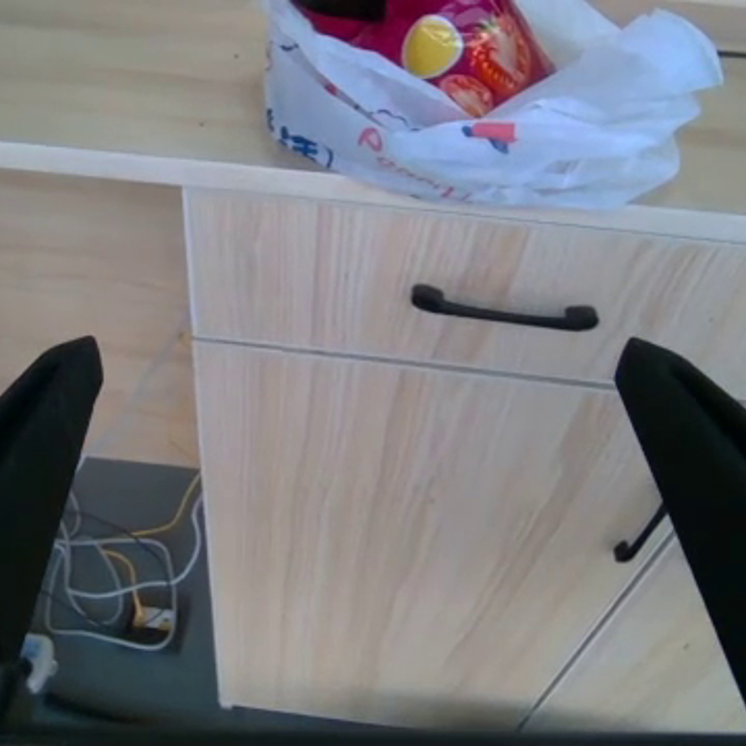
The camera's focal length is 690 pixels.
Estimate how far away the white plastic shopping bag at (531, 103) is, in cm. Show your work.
Real span ~ 25.3 cm
Edges: (268, 103), (697, 103)
Apparent span = 697 - 268 = 429 px
Depth = focal length * real span / apparent span = 690 * 25.3 / 429 = 40.7 cm
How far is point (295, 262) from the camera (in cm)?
48.1
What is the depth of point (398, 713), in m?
1.024
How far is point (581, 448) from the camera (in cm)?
58.4
